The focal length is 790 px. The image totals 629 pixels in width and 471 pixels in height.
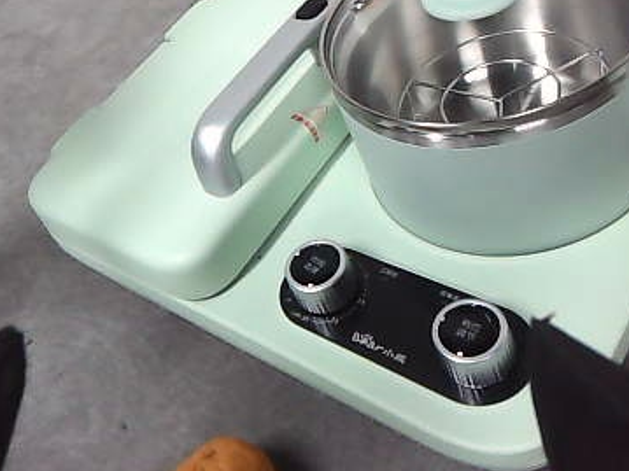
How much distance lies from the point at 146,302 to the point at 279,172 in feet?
0.465

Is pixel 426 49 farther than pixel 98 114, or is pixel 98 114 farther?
pixel 98 114

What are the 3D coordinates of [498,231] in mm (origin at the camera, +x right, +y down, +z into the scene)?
(86, -2, 377)

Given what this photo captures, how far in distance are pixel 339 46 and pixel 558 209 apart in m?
0.128

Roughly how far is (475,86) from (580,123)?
0.204 ft

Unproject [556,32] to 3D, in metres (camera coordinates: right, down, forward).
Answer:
(0.117, -0.099, 0.383)

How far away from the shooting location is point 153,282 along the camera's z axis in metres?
0.443

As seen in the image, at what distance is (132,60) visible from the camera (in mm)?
702

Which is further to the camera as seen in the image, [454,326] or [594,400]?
[454,326]

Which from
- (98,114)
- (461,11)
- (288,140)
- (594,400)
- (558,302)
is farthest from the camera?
(98,114)

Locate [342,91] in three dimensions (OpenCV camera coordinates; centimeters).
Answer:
(1.3, -6.7, 36.2)

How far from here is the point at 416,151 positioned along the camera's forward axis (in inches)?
13.82

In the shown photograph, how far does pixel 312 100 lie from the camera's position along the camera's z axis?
1.484 feet

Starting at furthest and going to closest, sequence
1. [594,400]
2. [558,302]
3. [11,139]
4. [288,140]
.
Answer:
1. [11,139]
2. [288,140]
3. [558,302]
4. [594,400]

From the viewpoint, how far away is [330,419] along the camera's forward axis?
0.426 metres

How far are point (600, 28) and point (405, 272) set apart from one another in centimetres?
15.0

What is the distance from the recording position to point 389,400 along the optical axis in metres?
0.366

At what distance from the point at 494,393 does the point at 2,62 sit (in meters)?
0.625

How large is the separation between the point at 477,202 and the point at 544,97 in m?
0.061

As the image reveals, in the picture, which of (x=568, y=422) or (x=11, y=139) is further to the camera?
(x=11, y=139)

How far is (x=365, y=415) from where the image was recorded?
1.381ft

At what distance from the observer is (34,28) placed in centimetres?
79.6

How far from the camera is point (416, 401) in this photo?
1.182 ft
